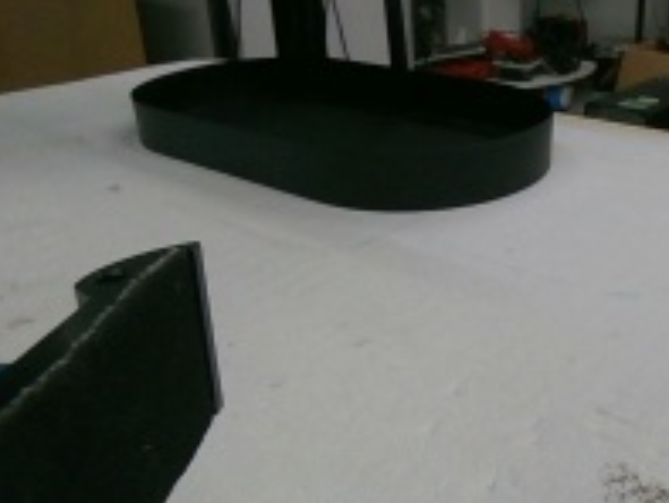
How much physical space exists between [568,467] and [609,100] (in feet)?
5.321

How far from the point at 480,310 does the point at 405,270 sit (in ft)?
0.151

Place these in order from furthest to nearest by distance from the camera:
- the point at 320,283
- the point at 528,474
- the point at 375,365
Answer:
the point at 320,283 > the point at 375,365 > the point at 528,474

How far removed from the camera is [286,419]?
221mm

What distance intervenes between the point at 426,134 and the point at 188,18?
7.114 feet

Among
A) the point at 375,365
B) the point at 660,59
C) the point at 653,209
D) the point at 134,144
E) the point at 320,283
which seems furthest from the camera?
the point at 660,59

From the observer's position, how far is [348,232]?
1.115ft

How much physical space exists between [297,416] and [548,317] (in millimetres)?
95

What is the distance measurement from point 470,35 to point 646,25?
78.6 cm

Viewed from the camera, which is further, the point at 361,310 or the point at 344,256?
the point at 344,256

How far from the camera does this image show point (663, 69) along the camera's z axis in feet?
7.840

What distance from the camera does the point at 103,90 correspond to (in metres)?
0.675

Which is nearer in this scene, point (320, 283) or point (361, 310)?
point (361, 310)

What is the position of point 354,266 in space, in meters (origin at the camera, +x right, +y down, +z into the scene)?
(0.010, 0.006, 0.308)

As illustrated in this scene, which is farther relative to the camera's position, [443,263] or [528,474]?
[443,263]

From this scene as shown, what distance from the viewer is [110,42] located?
2.317 meters

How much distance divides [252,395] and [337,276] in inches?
3.12

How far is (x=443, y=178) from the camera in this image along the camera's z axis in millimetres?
348

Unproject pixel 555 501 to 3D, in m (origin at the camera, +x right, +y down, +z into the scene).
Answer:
(0.054, 0.062, 0.175)

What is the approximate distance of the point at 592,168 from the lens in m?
0.388

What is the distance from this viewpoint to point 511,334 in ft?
0.809

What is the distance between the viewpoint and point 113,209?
0.400 m

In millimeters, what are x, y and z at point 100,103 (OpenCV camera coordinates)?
(-179, -117, 629)
